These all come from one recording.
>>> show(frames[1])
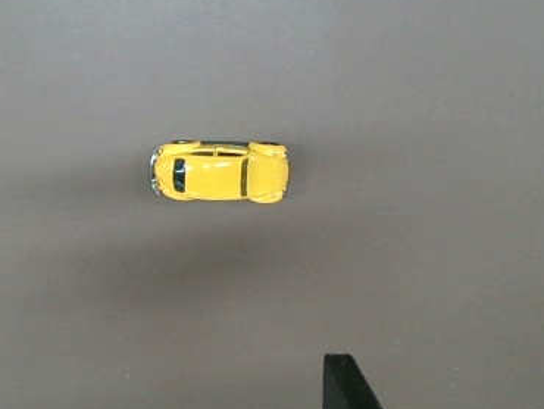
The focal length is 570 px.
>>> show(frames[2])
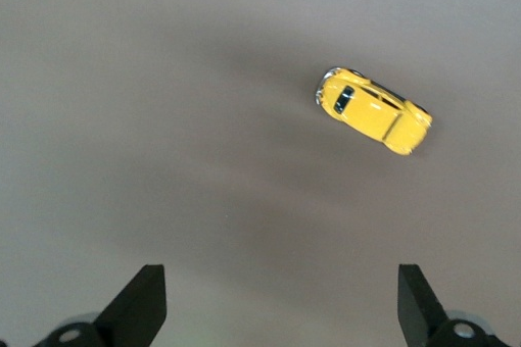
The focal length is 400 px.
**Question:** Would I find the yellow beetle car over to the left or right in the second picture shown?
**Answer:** right

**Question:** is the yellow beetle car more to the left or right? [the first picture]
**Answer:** left

